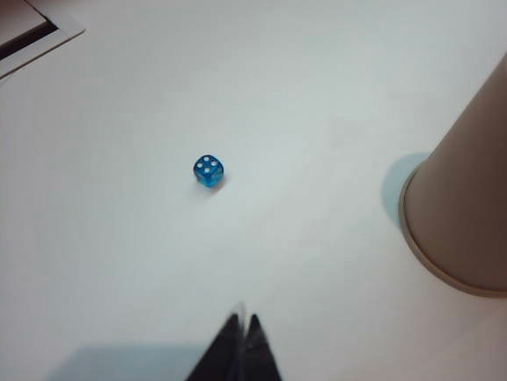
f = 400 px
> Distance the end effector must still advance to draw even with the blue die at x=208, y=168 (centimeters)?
11.0
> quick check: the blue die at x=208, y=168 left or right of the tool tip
left
